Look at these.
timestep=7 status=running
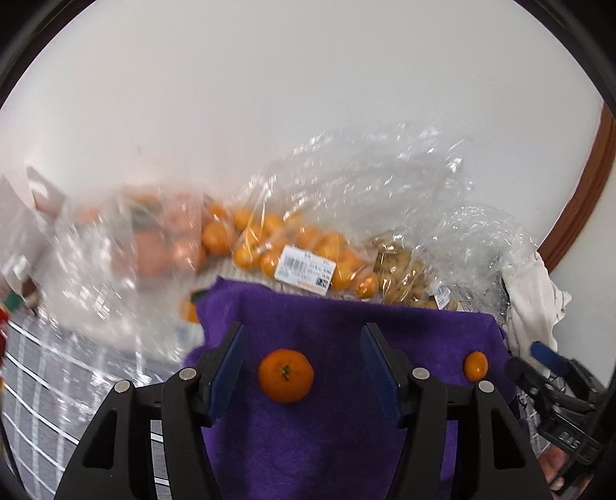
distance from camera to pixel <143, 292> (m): 0.167
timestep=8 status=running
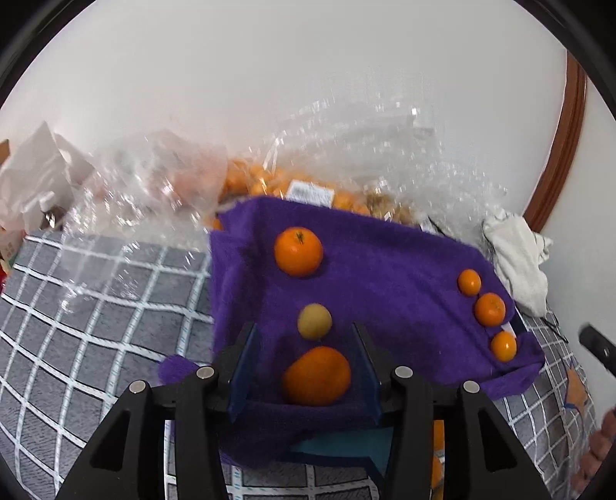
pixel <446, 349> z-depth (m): 0.184
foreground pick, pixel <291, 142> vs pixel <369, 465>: pixel <369, 465>
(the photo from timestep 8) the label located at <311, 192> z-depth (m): 0.292
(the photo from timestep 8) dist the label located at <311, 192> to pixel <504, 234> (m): 0.365
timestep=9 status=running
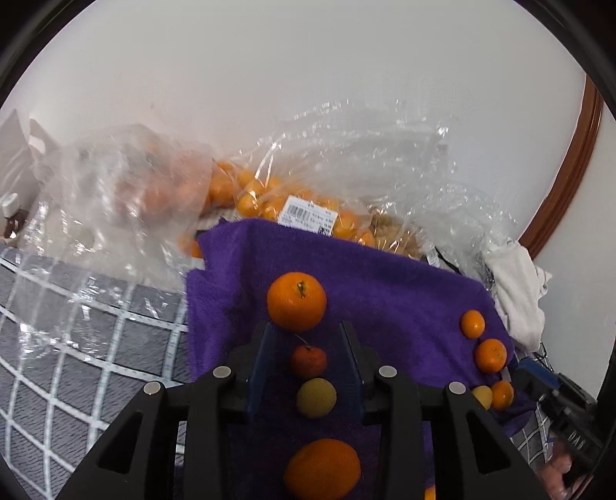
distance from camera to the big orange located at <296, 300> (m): 0.151
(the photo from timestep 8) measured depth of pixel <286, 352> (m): 0.155
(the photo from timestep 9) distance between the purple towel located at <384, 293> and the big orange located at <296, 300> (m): 0.120
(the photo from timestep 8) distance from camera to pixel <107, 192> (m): 0.172
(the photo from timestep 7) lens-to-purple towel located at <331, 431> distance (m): 0.159
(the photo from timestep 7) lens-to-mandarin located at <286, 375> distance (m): 0.154
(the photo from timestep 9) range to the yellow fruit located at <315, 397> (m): 0.121
